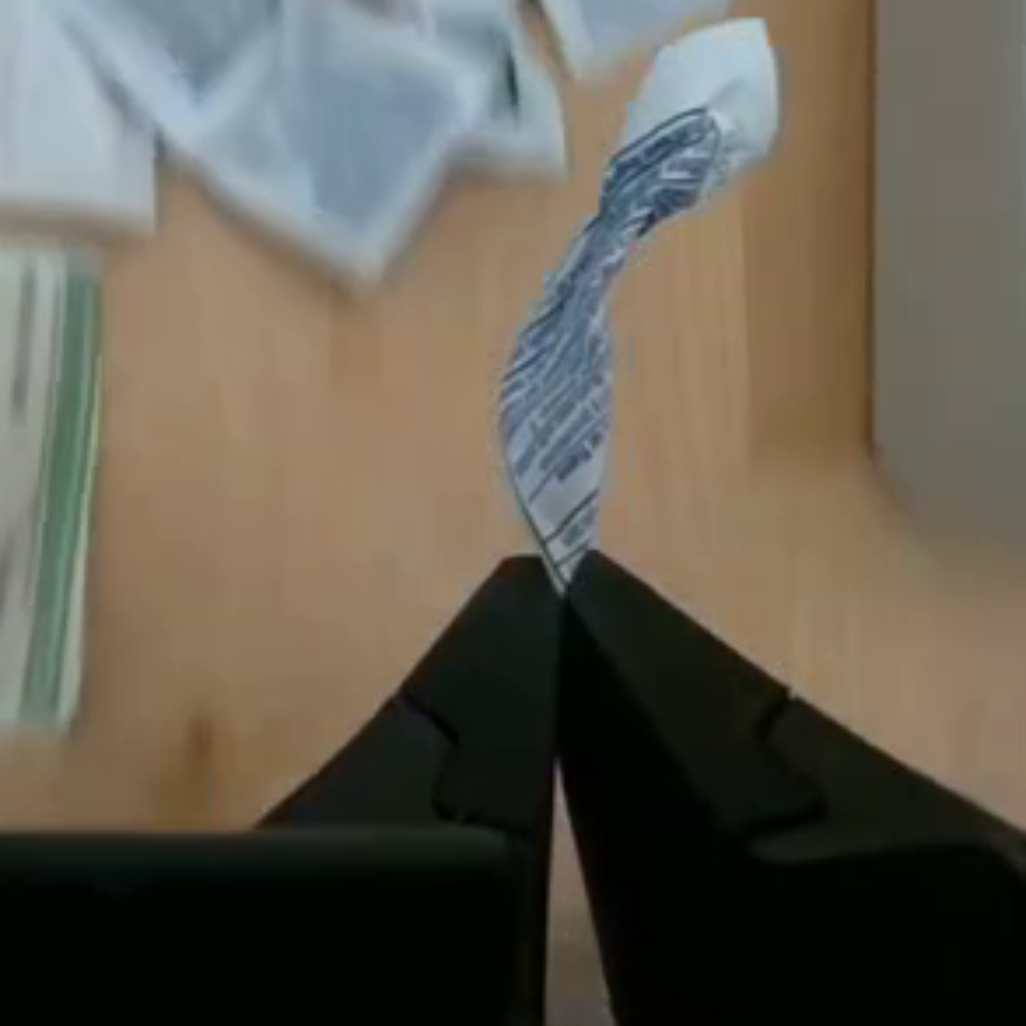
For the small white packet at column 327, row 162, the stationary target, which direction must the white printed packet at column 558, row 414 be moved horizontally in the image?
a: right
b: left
b
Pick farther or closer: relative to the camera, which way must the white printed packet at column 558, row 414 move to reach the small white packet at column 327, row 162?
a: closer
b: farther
b
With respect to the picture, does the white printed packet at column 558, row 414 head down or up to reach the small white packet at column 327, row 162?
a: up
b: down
a
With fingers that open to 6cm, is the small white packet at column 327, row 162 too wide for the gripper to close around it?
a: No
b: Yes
a
